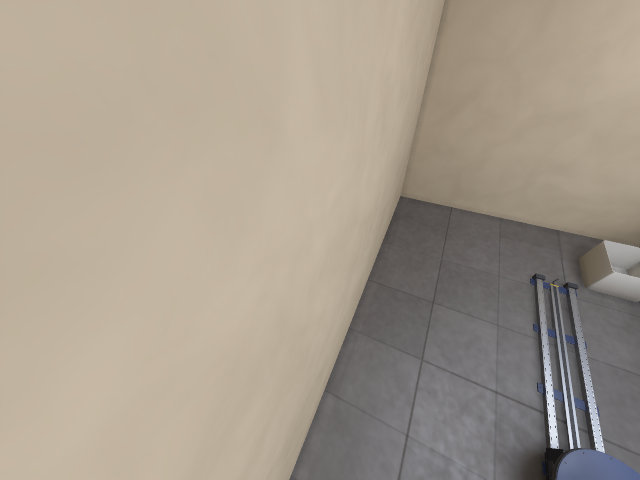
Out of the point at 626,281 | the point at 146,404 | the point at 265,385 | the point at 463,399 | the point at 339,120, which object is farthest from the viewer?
the point at 626,281

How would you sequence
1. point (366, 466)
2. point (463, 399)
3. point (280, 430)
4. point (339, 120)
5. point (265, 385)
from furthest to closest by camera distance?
point (463, 399) > point (366, 466) > point (280, 430) > point (265, 385) > point (339, 120)

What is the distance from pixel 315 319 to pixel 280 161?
68.4 cm

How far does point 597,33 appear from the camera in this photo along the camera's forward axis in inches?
56.06

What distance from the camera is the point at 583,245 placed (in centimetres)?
226.3

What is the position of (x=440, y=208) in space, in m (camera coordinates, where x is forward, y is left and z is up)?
(2.747, -1.429, 0.374)

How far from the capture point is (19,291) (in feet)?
0.537

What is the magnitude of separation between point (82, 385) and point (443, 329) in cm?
217.7

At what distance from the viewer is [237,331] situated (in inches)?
17.01

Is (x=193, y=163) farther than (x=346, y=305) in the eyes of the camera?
No

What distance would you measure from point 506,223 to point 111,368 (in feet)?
10.538

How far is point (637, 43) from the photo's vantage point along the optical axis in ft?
4.557

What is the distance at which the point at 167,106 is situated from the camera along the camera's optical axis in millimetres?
216

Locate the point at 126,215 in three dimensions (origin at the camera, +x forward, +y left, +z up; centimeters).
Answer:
(21.1, 17.6, 2.2)

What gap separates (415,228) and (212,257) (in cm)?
258.3

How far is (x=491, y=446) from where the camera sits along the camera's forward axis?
1.450 metres

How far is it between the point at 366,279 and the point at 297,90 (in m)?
1.939

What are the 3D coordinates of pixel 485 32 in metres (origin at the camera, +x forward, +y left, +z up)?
(1.619, -1.157, 1.451)

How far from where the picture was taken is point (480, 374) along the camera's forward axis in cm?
168.9

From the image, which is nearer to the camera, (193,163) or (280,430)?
(193,163)

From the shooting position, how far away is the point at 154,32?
191 millimetres

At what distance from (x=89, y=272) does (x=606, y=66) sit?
105.94 inches

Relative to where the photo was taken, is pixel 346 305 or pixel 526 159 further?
pixel 526 159
